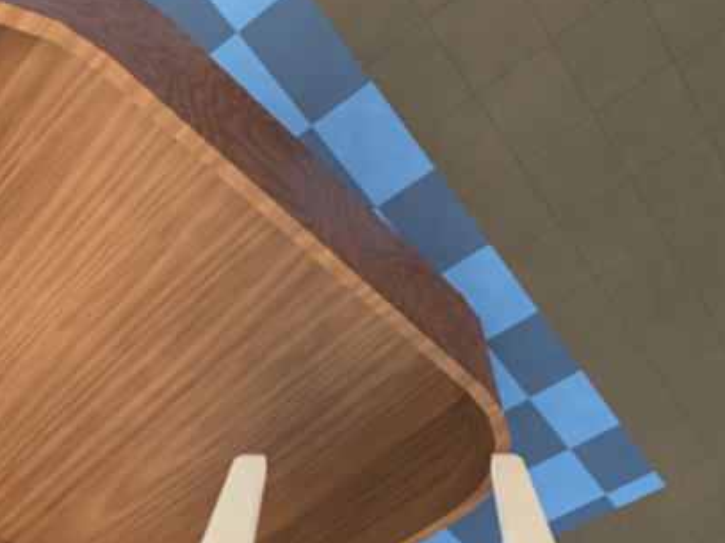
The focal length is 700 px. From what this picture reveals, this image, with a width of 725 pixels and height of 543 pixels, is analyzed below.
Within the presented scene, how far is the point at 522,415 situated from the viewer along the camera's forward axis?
0.328 meters

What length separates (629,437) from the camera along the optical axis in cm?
33.5

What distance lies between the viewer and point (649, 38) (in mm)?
244

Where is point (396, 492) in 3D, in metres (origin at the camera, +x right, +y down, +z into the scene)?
(0.015, 0.099, 0.310)

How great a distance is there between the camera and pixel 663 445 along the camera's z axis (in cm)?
33.8

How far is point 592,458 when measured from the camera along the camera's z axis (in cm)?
34.2

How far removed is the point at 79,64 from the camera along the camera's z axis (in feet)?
0.813

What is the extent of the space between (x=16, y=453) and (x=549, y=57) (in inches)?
11.57

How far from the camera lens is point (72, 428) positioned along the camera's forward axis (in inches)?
12.96

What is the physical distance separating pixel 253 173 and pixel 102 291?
11.6 centimetres

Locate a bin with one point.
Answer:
(111,342)

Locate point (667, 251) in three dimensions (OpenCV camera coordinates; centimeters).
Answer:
(12.5, -0.8, 28.5)

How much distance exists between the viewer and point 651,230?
280mm
